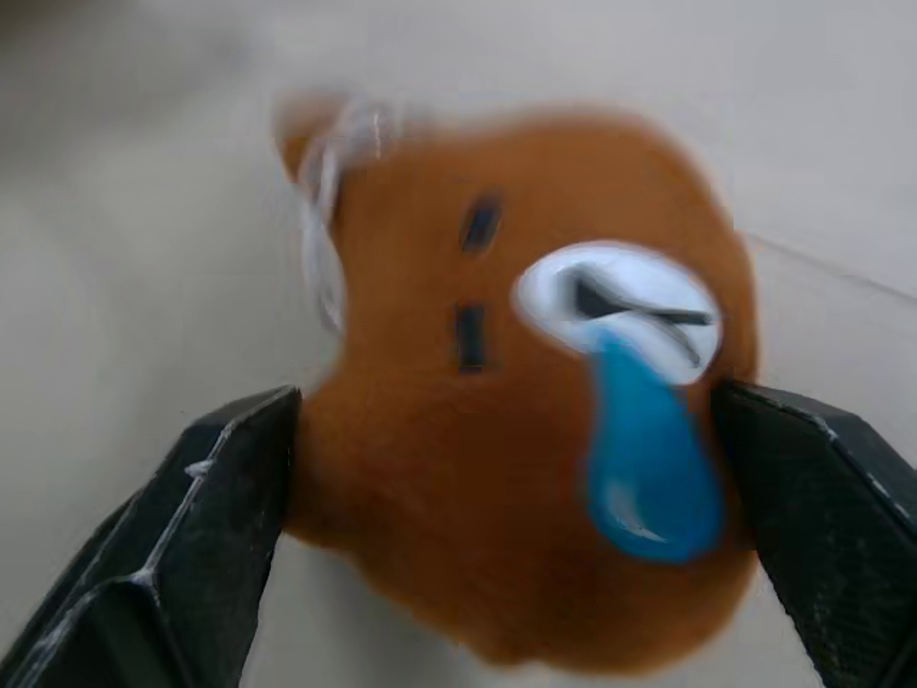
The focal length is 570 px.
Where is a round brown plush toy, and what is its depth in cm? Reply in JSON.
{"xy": [447, 433], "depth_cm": 8.3}
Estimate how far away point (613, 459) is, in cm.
8.2
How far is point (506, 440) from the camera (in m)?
0.081
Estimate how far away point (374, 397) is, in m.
0.088
